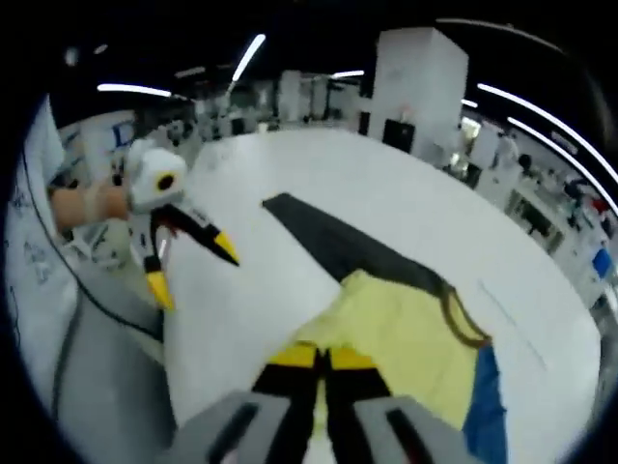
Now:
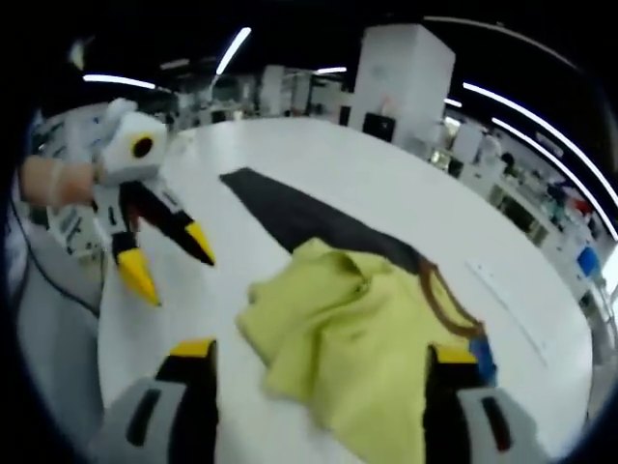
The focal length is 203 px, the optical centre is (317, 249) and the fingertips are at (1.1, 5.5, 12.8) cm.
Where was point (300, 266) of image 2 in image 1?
[348, 296]
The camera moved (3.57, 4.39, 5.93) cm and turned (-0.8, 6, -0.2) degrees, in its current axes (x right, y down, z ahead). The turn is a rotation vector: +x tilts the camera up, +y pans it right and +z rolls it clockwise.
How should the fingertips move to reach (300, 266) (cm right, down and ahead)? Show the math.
In image 1: (348, 296)
Lens distortion: small
Corrected for the turn = (348, 296) rotated by (0.8, -6, 0.2) degrees = (326, 293)
Disparity in y = 293 - 266 = 27 px
Pixels from centre = 293 - 249 = 44 px
Depth = (focal length * move down - pixels from centre * move ahead) / disparity = (203 * 4.39 - 44 * 5.93) / 27 = (891.17 - 260.92) / 27 = 630.25 / 27 = 23.3 cm
Right of the camera = (x - centre x) * depth / focal length = (300 - 317) * 23.3 / 203 = -2.0 cm
Down from the camera = (y - centre y) * depth / focal length = (266 - 249) * 23.3 / 203 = 2.0 cm
From the fingertips = (right, down, depth) - fingertips = (-2.0, 2.0, 23.3) - (1.1, 5.5, 12.8) = (-3.1, -3.5, 10.5) cm
Between the fingers? no
